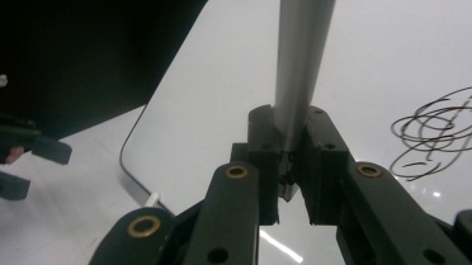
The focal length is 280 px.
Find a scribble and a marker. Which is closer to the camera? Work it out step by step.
Scribble: pixel (447, 126), depth ≈ 19.2 cm
Marker: pixel (306, 42), depth ≈ 6.7 cm
Comparison: 6.7 < 19.2
Closer: marker
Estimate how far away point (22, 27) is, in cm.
46.3
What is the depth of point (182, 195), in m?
0.29
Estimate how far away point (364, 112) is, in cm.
22.7
